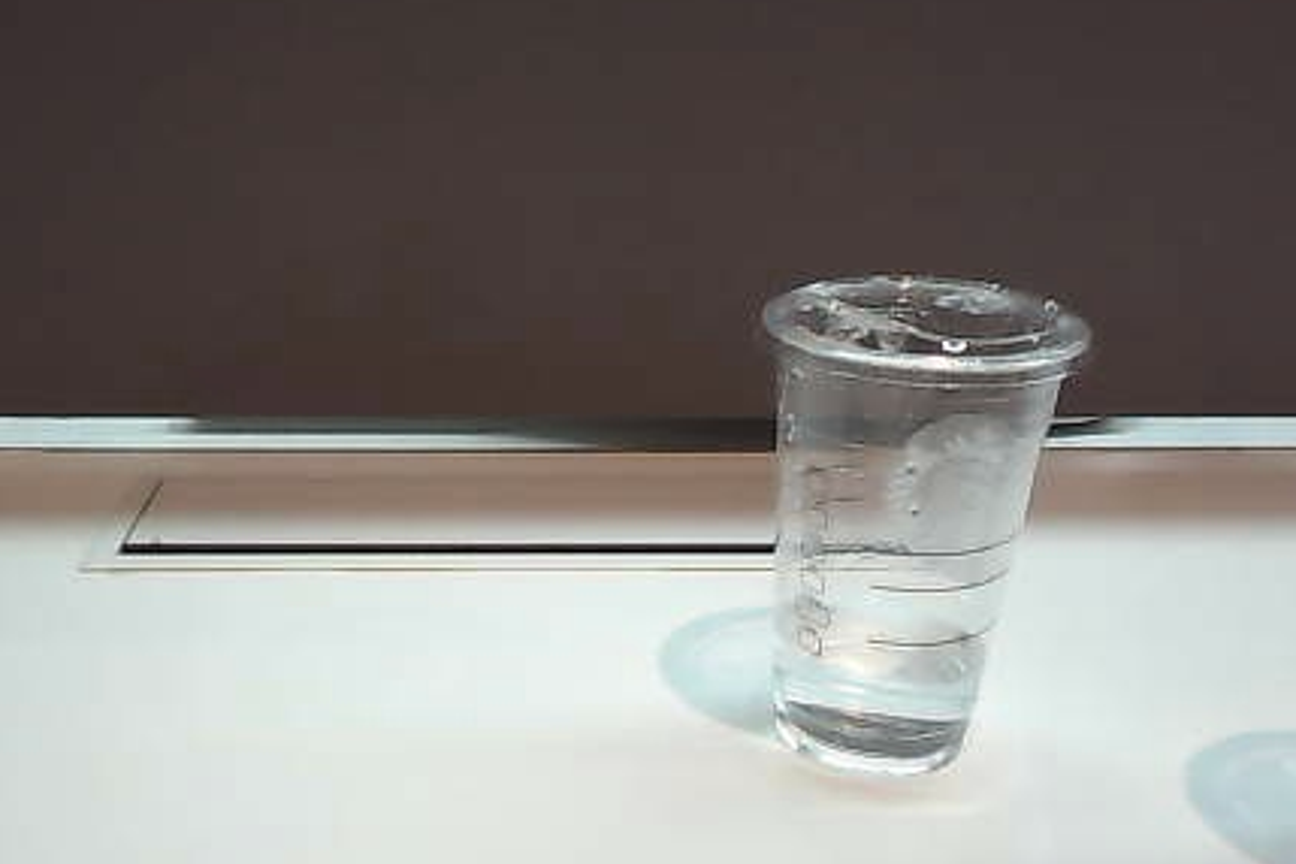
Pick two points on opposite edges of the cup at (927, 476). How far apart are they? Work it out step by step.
Actual span ≈ 16.2 cm
Endpoints: (927, 279), (927, 768)
Span in pixels = 768 - 279 = 489 px
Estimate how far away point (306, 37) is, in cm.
61.5
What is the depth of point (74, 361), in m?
0.690
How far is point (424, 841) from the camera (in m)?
0.418
